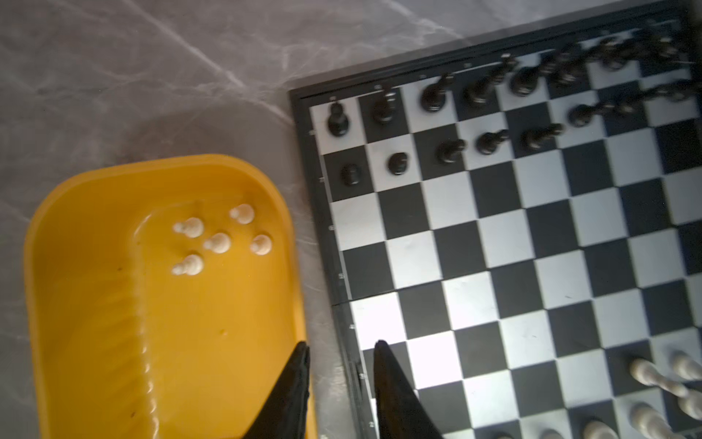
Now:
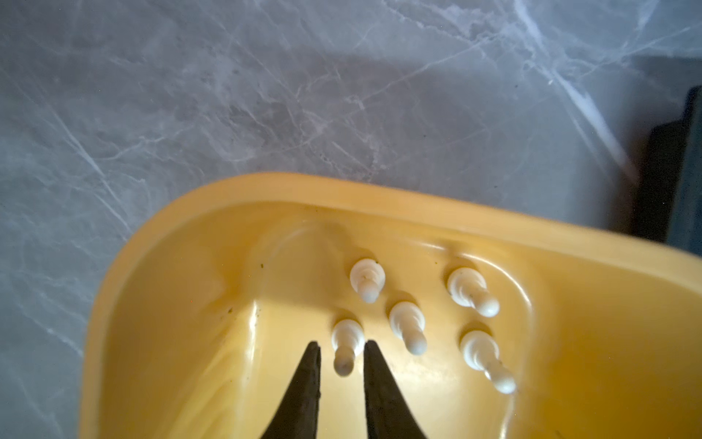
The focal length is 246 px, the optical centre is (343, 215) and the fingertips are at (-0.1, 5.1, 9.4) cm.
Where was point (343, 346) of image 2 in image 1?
[188, 269]
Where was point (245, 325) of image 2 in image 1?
[135, 279]
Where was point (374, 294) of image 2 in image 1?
[194, 232]
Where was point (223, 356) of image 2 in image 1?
[122, 298]
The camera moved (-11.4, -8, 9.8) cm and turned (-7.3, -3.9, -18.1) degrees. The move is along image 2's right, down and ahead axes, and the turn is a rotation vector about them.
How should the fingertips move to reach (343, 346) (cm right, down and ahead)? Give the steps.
Same point in image 1: (188, 269)
Lens distortion: small
Corrected for the turn = (188, 269) rotated by (7.3, 3.9, 18.1) degrees = (207, 190)
Shift in y = 190 - 346 = -156 px
Pixels from centre = 190 - 215 = -25 px
Depth = (focal length * move down - pixels from centre * move ahead) / shift = (246 * (-8) - (-25) * 9.8) / (-156) = (-1968 - (-245)) / (-156) = -1723 / (-156) = 11.0 cm
Right of the camera ≈ 0.0 cm
Down from the camera ≈ 5.5 cm
Offset = (right, down, depth) - fingertips = (0.0, 5.5, 11.0) - (-0.1, 5.1, 9.4) = (0.1, 0.4, 1.6) cm
Would the fingertips close on that exact spot? maybe
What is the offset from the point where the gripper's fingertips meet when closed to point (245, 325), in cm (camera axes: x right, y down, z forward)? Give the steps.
Same point in image 1: (135, 279)
Lens distortion: small
Corrected for the turn = (135, 279) rotated by (7.3, 3.9, 18.1) degrees = (159, 184)
Shift in y = 184 - 325 = -141 px
Pixels from centre = 184 - 215 = -31 px
Depth = (focal length * move down - pixels from centre * move ahead) / shift = (246 * (-8) - (-31) * 9.8) / (-141) = (-1968 - (-303.8)) / (-141) = -1664.2 / (-141) = 11.8 cm
Right of the camera ≈ -4.7 cm
Down from the camera ≈ 4.9 cm
Offset = (right, down, depth) - fingertips = (-4.7, 4.9, 11.8) - (-0.1, 5.1, 9.4) = (-4.6, -0.2, 2.4) cm
Would the fingertips close on that exact spot? no
